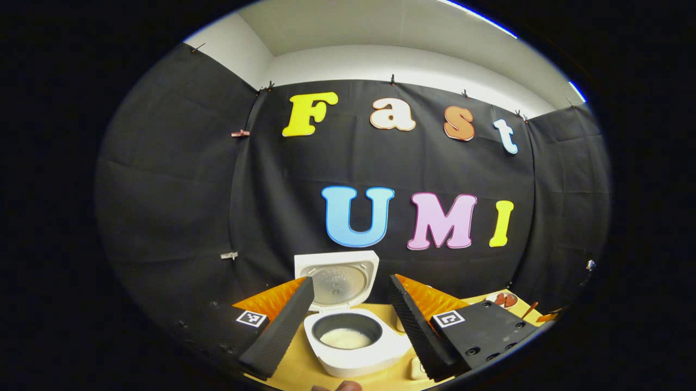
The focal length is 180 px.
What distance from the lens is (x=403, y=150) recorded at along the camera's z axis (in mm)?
761

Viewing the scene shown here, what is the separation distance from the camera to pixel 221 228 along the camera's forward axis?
27.32 inches

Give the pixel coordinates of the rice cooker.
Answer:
(351, 342)

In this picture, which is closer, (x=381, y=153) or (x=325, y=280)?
(x=325, y=280)

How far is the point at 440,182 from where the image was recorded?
29.02 inches

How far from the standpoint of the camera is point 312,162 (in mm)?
795

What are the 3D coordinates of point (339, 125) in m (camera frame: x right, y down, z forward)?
(-0.045, -0.409, 0.791)

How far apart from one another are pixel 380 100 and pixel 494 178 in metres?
0.793

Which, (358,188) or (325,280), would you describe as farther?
(358,188)

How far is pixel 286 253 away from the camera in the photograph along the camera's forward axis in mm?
793

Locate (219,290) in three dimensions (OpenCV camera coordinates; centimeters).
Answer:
(-65.8, 53.3, 58.7)

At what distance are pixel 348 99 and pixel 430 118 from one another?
445mm

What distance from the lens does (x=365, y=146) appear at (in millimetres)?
777

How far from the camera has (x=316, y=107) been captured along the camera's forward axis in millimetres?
805

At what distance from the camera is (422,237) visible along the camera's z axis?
736mm

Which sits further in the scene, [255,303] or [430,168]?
[430,168]

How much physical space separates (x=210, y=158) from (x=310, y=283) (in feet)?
2.794

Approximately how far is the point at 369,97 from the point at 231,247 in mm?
1174
